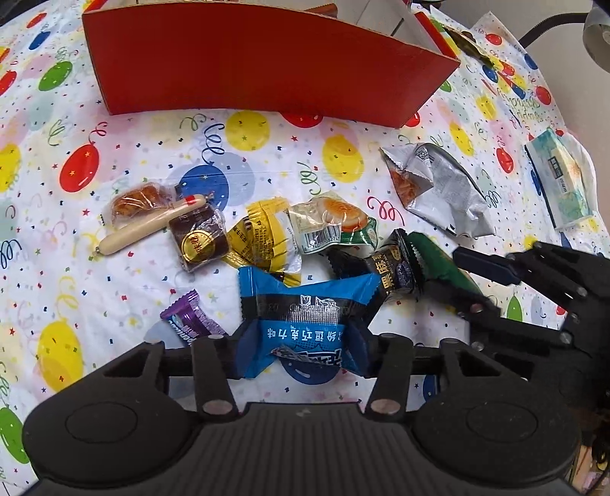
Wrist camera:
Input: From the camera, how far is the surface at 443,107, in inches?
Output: 12
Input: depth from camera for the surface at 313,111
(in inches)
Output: 9
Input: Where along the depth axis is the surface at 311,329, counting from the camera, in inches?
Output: 6
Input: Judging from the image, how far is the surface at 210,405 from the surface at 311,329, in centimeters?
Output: 8
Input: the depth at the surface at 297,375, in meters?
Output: 0.18
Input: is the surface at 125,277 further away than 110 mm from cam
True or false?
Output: true
